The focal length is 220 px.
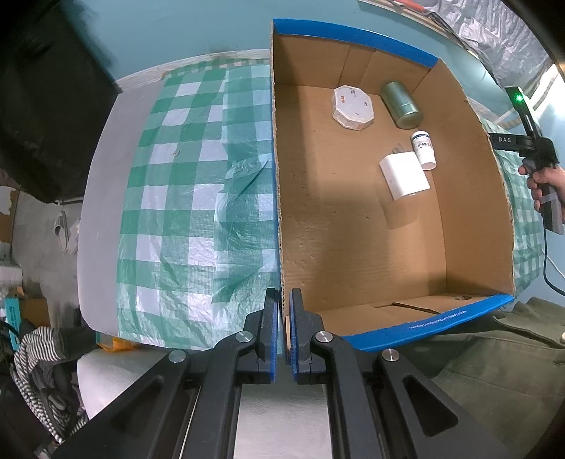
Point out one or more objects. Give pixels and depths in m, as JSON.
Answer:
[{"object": "green metal can", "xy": [400, 103], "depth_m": 0.214}, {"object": "small white bottle", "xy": [423, 150], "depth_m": 0.219}, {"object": "white octagonal box", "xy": [352, 107], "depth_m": 0.225}, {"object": "white rectangular block", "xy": [404, 174], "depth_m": 0.208}]

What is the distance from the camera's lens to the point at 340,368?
61mm

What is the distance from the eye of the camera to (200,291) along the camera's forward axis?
0.686 feet

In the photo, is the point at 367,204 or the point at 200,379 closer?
the point at 200,379

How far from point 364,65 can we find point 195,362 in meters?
0.336

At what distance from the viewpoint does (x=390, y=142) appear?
0.794 feet

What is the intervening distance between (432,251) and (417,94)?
0.233 metres

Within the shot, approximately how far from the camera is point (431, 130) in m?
0.218

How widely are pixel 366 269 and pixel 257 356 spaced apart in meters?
0.176

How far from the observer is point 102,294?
20.0 centimetres

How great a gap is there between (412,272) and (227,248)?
0.695ft

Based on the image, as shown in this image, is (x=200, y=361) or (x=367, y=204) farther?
(x=367, y=204)

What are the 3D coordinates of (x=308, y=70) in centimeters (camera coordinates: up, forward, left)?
(22.0, 22.2, -3.6)

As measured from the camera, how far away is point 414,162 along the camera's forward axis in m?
0.211

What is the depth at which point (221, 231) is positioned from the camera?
0.219 metres

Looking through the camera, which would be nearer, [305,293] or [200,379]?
[200,379]

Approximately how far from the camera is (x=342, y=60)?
19.7 cm

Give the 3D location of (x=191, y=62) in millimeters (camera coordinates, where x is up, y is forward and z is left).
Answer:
(296, 252, 149)
